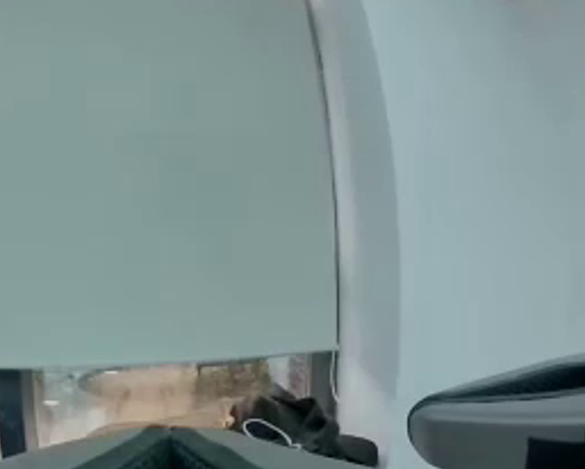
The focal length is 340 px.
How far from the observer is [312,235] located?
0.973m

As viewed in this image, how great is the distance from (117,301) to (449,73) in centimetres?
108.8

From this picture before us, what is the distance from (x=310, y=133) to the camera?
1.008 meters

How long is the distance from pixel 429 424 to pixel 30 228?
0.788 m

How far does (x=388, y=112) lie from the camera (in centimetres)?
86.8

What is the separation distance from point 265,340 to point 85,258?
0.496 m

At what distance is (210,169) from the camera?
2.759 ft

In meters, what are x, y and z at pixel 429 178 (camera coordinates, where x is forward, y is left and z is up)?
(0.908, -0.348, 0.140)

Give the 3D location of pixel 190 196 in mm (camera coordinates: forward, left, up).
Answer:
(806, 242, 94)

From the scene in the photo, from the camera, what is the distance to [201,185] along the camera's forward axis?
0.824 metres

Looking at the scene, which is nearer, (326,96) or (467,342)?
(467,342)

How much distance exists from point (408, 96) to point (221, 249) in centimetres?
62.2

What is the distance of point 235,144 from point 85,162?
38.5 centimetres

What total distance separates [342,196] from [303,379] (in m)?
0.574

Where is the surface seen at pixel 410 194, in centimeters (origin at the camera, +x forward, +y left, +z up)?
(87.3, -28.8, 9.6)

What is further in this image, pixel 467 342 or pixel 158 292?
pixel 467 342

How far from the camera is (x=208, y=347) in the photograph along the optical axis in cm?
79.0

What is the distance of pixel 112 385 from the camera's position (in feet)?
3.105

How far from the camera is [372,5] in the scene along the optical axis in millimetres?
902

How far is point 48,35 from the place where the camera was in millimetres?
662
